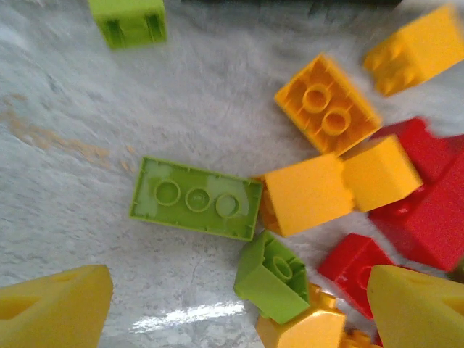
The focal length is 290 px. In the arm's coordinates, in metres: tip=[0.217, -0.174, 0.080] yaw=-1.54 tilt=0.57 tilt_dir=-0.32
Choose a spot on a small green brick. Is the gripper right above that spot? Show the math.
Small green brick: pixel (275, 277)
Spot straight below the gripper: (214, 247)
Gap right in the image ~ 0.024 m
Gap up in the image ~ -0.009 m
Image right, in the arm's axes = (cos(yaw), sin(yaw)) = (cos(-1.54), sin(-1.54)) = (0.031, -1.000)
Image up, in the arm's axes = (-sin(yaw), cos(yaw)) = (1.000, 0.031)
Move = gap right * image right + gap up * image up = 0.024 * (0.031, -1.000) + (-0.009) * (1.000, 0.031) = (-0.008, -0.024) m
Goal = tip + move = (0.217, -0.174) + (-0.008, -0.024) = (0.209, -0.198) m
Distance to move = sqrt((-0.008)**2 + (-0.024)**2) = 0.025 m
Lined up (within 0.02 m)? 0.025 >= 0.02, so no
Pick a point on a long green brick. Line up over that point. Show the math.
Long green brick: pixel (197, 198)
Spot straight below the gripper: (214, 247)
Gap right in the image ~ -0.010 m
Gap up in the image ~ 0.027 m
Image right, in the arm's axes = (cos(yaw), sin(yaw)) = (cos(-1.54), sin(-1.54)) = (0.031, -1.000)
Image up, in the arm's axes = (-sin(yaw), cos(yaw)) = (1.000, 0.031)
Move = gap right * image right + gap up * image up = -0.010 * (0.031, -1.000) + 0.027 * (1.000, 0.031) = (0.027, 0.011) m
Goal = tip + move = (0.217, -0.174) + (0.027, 0.011) = (0.244, -0.163) m
Distance to move = sqrt(0.027**2 + 0.011**2) = 0.029 m
Lined up already (within 0.02 m)? 0.029 >= 0.02, so no
